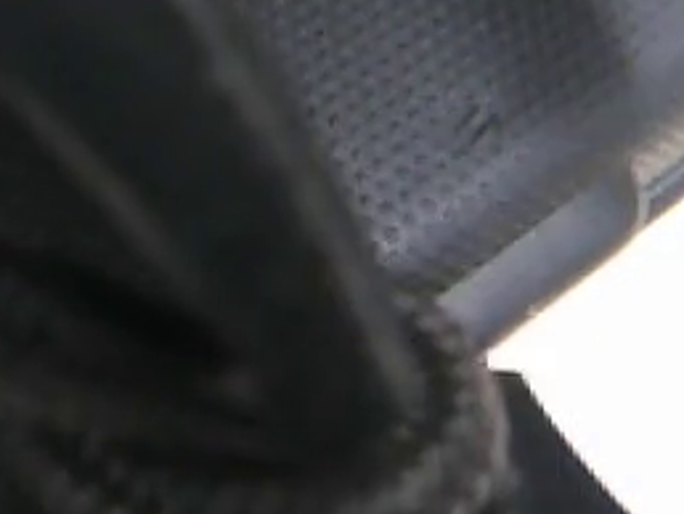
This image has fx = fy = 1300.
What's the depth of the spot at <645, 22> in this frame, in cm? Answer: The camera is 12.5 centimeters from the spot at <645, 22>.
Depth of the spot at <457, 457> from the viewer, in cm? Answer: The spot at <457, 457> sits about 9.7 centimeters away.
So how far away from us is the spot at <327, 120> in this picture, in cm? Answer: The spot at <327, 120> sits about 11.9 centimeters away.
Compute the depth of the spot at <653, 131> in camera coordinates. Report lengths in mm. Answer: About 124 millimeters.
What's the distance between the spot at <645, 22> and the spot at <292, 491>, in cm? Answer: I'd say 6.1 centimeters.
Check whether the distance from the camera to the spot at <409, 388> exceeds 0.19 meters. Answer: no
